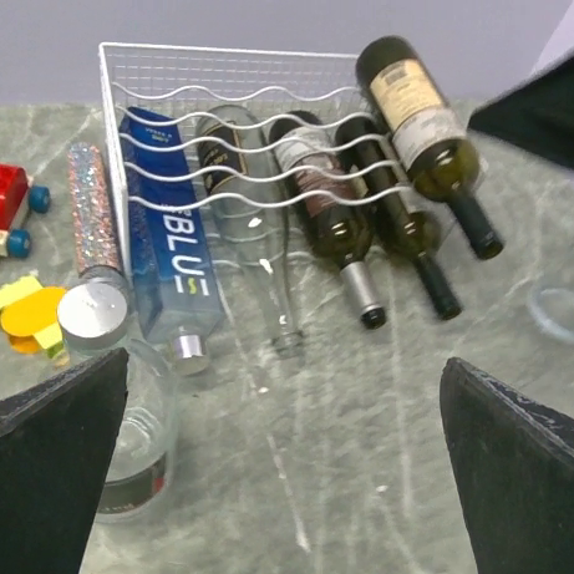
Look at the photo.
**How far am I from the silver cap at (91,308), measured at the fingertips?
A. 92.4 cm
B. 14.8 cm
C. 27.3 cm
D. 50.2 cm**
B. 14.8 cm

**Left/right offset of the blue bottle at (172,270) with respect to the end effector?
A. 11.5 cm right
B. 11.5 cm left**
B. 11.5 cm left

**Would you say the dark green wine bottle at (436,150) is less than 30 cm from the gripper's fingertips?
A. No
B. Yes**
A. No

**What's the approach-axis offset to the blue bottle at (172,270) from the fingertips?
A. 8.9 cm
B. 40.5 cm
C. 14.7 cm
D. 24.4 cm**
D. 24.4 cm

